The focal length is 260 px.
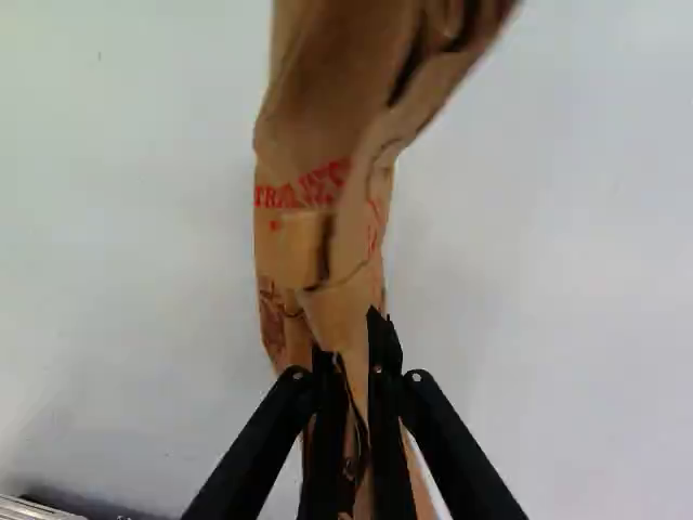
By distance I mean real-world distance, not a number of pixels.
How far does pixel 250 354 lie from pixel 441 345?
33.2 centimetres

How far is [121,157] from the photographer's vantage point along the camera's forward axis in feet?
1.07

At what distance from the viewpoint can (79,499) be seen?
0.38m

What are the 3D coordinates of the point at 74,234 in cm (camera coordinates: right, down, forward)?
(-37.1, -5.0, 33.0)

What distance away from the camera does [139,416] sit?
38.7 centimetres

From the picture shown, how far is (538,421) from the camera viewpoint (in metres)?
0.56

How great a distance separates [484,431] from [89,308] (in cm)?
72.4

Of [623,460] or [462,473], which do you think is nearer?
[462,473]

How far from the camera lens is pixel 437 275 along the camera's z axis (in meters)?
0.45

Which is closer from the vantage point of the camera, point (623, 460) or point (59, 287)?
point (59, 287)

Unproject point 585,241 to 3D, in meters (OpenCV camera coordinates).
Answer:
(0.461, -0.064, 0.509)

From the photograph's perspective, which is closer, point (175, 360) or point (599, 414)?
point (175, 360)

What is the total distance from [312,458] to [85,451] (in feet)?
1.74

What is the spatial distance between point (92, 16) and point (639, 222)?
985 millimetres

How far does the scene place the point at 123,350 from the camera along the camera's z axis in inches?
14.45

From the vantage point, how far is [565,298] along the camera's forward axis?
0.52 meters

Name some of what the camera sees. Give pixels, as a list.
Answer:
- bag (314, 164)

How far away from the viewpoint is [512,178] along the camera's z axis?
0.45m
